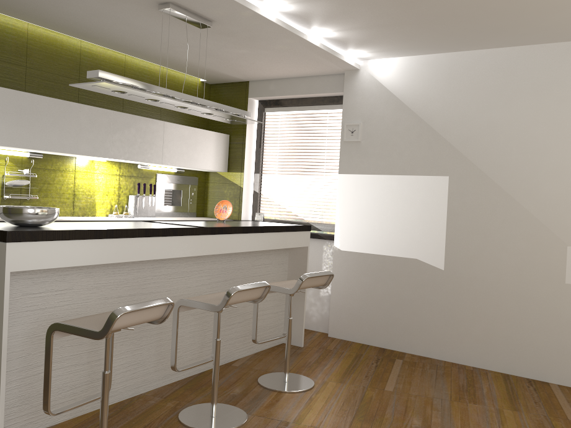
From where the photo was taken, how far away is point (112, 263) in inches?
133

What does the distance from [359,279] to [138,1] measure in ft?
10.4

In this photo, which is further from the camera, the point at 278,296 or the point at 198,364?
the point at 278,296

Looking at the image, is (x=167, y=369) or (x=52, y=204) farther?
(x=52, y=204)

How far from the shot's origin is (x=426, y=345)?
5.02m

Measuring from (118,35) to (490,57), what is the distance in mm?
3178

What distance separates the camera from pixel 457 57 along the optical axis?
16.1ft

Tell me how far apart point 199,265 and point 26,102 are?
6.02ft

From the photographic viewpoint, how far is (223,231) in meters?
3.97

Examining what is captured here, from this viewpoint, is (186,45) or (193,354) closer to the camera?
(193,354)

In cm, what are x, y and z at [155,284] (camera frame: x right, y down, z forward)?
(-88, 48, 372)

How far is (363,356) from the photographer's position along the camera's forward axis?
4.91m

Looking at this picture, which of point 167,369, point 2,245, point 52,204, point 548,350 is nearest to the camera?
point 2,245

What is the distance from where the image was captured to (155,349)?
376 cm

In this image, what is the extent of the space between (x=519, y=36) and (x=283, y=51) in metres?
1.93

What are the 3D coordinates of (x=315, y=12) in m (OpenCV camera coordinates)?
(0.22, -1.49, 4.08)

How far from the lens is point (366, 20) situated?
13.8ft

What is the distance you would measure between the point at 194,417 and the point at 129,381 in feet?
1.81

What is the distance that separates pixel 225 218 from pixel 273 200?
1624 millimetres

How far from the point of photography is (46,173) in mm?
4744

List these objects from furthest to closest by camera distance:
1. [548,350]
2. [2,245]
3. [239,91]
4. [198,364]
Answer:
[239,91], [548,350], [198,364], [2,245]

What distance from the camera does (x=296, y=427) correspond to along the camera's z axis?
10.8ft

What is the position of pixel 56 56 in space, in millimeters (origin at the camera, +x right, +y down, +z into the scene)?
(-1994, -1374, 4755)
